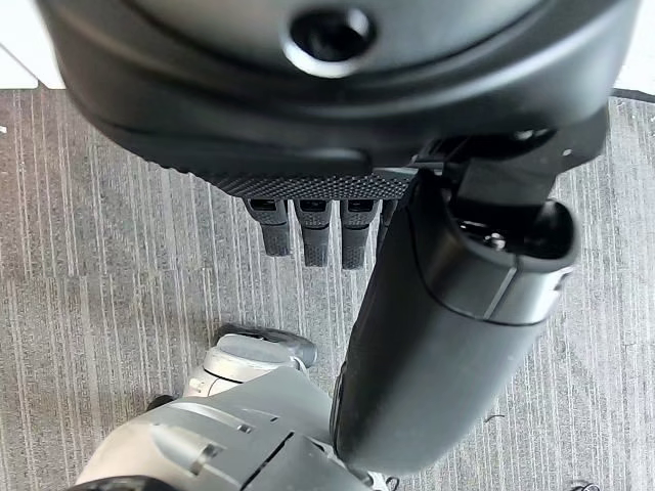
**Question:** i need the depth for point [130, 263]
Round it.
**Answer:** 52 cm

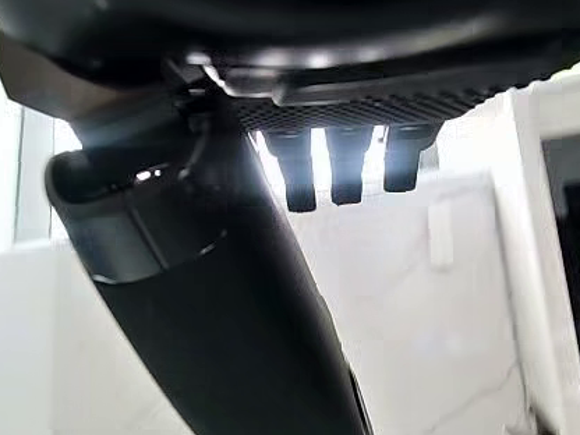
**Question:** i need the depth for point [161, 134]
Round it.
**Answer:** 7 cm

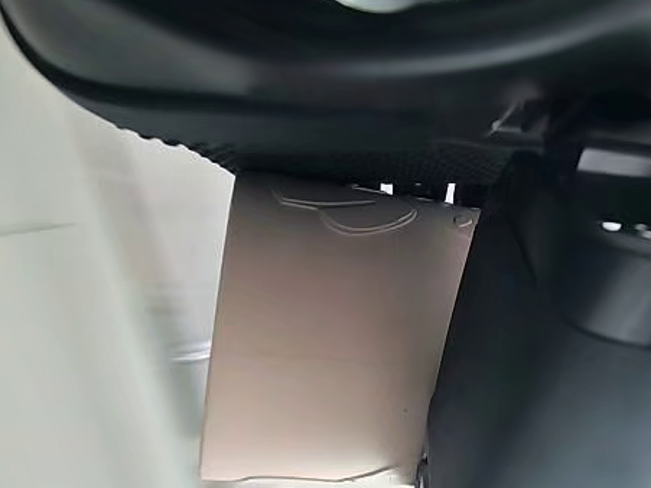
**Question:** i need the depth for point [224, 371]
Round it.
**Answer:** 10 cm

